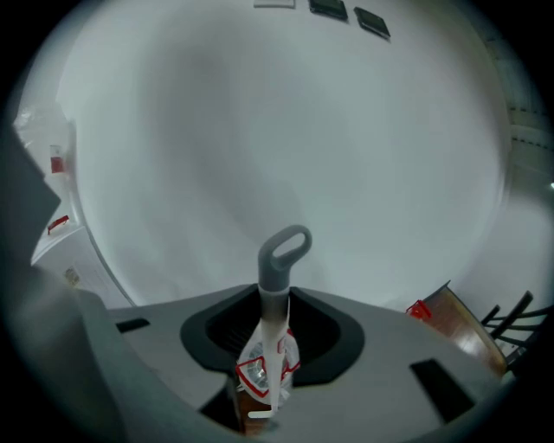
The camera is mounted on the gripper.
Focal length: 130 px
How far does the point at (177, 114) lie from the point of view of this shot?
Approx. 16.4 centimeters.
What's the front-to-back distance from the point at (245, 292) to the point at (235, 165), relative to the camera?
Approx. 12.3 centimeters.
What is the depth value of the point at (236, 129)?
Approx. 18.8 centimeters.
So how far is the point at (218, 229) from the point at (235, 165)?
Approx. 13.2 centimeters.
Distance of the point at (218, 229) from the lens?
Approx. 25.5 centimeters.
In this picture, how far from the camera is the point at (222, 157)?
Approx. 20.5 centimeters.
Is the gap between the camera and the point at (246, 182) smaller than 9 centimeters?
No.
